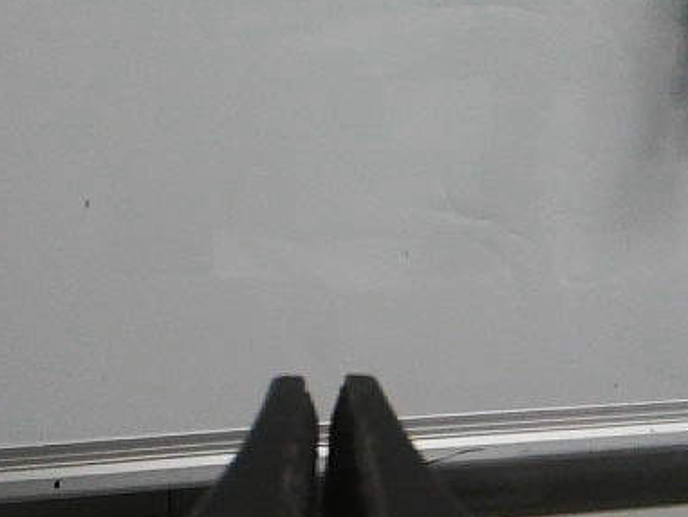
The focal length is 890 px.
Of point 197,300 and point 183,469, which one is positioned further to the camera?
point 183,469

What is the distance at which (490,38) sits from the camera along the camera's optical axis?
0.27 m

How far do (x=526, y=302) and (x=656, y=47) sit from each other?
0.312 ft

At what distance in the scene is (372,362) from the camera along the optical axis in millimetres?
313

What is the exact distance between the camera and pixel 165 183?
0.27 meters

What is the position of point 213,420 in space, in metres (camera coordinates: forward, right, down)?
(0.310, -0.045, 0.055)

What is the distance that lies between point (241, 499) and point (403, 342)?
0.23 m

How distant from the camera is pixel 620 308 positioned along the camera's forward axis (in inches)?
12.68

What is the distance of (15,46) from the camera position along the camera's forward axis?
248mm

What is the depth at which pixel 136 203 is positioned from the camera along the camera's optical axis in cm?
27.3

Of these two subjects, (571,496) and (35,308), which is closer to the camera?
(35,308)

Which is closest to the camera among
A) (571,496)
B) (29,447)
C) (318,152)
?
(318,152)

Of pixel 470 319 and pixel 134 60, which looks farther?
pixel 470 319

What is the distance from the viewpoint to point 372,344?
31.0cm

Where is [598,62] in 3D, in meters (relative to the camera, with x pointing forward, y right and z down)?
(0.282, 0.081, -0.063)

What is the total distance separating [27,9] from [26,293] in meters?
0.09

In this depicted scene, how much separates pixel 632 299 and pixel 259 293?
0.437ft

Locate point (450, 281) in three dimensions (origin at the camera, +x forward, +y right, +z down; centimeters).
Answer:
(30.5, 3.6, 0.8)

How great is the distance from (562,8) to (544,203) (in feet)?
0.21

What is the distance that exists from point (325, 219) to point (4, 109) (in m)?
0.10

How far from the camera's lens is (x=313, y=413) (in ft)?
0.33

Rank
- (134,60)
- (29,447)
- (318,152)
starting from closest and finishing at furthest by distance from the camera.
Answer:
1. (134,60)
2. (318,152)
3. (29,447)

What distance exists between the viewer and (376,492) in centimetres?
8.5
